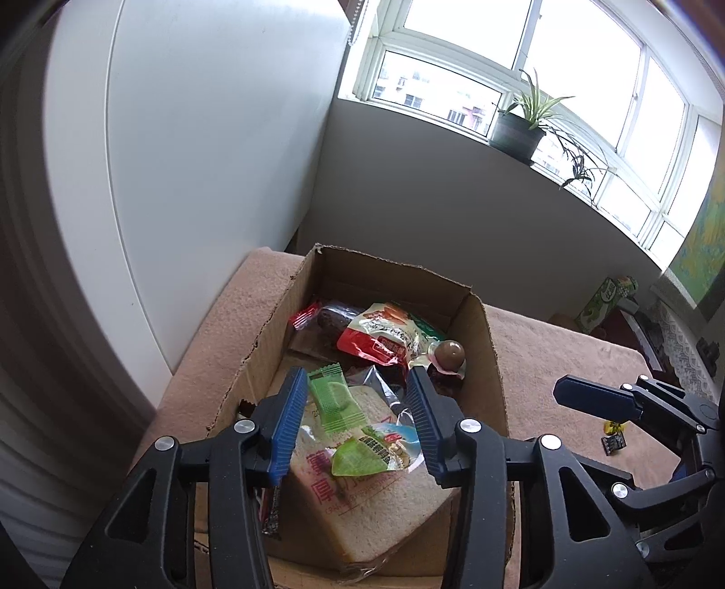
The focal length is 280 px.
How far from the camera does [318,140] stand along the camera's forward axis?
21.95 inches

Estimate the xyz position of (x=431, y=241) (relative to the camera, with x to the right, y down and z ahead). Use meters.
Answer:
(0.212, -0.172, 0.775)

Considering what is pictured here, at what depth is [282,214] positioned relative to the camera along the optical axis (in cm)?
47.8

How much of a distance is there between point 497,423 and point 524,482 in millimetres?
112

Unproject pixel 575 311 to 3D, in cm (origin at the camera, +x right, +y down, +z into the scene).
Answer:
(89.6, 4.7, 89.1)

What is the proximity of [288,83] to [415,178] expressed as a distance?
1.515 feet

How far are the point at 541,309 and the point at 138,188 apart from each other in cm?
114.8

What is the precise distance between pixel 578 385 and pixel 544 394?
0.610 ft

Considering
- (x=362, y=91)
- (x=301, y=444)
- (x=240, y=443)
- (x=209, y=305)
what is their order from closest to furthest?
(x=240, y=443), (x=301, y=444), (x=209, y=305), (x=362, y=91)

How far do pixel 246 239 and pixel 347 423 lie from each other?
0.270 m

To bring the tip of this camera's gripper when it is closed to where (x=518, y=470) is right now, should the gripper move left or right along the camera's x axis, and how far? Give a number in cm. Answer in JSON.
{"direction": "right", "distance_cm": 4.9}

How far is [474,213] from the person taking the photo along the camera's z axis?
705 millimetres

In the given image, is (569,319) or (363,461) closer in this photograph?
(363,461)

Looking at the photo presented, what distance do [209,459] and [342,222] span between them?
74.8 centimetres

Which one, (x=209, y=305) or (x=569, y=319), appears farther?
(x=569, y=319)

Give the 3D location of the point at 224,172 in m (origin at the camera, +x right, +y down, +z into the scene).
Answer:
(-0.122, -0.117, 0.214)

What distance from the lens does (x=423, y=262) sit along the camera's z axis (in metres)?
0.822

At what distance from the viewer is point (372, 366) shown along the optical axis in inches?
7.36

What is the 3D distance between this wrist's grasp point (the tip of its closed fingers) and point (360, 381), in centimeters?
5.8

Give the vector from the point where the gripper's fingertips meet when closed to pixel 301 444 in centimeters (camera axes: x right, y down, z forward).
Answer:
(-3.2, 4.7, 1.1)

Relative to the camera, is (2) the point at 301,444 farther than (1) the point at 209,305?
No

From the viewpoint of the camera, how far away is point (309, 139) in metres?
0.485

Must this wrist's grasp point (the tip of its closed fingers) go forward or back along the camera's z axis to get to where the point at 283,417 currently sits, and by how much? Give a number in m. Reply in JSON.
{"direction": "back", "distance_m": 0.048}

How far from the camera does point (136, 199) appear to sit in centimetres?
11.3

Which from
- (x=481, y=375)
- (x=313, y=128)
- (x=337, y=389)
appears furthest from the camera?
(x=313, y=128)

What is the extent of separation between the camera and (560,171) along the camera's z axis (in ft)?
3.926

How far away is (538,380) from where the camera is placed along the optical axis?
0.910ft
